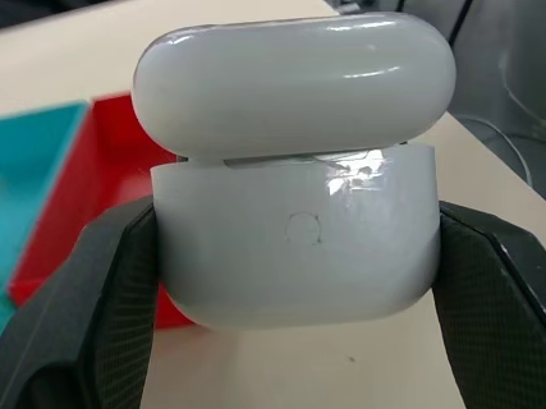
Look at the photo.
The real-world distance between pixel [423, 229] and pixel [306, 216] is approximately 2.1 cm.
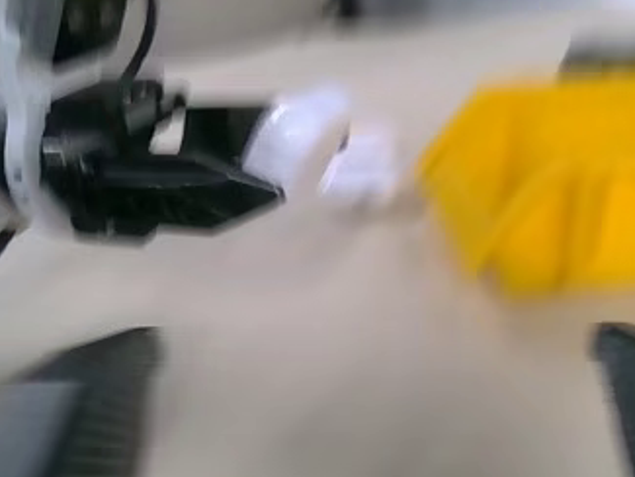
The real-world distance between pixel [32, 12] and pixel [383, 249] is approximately 22.0 cm.
